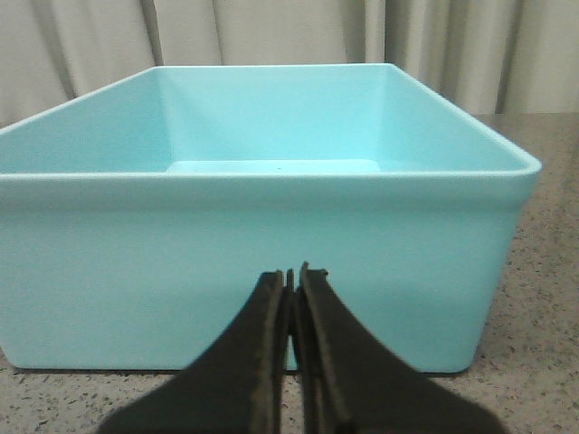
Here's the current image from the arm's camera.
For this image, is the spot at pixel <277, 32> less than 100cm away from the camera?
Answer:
Yep
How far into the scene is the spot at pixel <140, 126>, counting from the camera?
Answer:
Approx. 39.2cm
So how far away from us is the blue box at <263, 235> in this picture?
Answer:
Approx. 16.8cm
